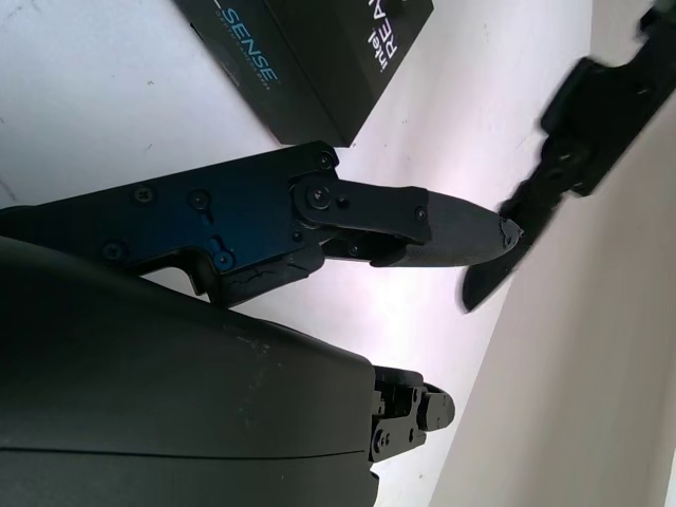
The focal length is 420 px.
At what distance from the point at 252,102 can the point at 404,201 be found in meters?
0.118

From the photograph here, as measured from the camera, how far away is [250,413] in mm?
70

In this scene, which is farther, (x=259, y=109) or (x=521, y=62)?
(x=521, y=62)

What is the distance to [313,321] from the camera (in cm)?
26.2

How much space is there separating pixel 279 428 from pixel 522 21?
1.669ft

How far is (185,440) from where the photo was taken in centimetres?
6.1

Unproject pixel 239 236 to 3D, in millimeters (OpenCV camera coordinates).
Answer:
(-20, -3, 76)

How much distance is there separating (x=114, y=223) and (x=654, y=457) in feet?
2.507

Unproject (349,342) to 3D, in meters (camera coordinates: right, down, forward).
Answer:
(0.001, 0.065, 0.304)

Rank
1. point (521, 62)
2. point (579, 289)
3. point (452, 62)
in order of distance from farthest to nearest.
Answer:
point (579, 289)
point (521, 62)
point (452, 62)

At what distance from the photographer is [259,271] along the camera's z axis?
8.0 centimetres

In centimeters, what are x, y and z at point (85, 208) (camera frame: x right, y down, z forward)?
(-4.2, -0.7, 6.5)

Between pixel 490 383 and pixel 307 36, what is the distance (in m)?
0.598

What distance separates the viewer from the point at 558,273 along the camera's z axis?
27.25 inches

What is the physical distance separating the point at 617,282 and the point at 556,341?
169mm

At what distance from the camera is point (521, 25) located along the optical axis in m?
0.446

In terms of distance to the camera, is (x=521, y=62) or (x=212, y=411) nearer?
(x=212, y=411)

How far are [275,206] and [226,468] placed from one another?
0.046m

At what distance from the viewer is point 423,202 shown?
97 mm

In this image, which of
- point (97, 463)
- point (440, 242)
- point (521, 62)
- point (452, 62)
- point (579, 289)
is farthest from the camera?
point (579, 289)

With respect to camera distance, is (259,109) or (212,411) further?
(259,109)

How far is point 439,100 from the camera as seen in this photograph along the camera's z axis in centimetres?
33.7

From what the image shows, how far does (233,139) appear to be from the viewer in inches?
7.30
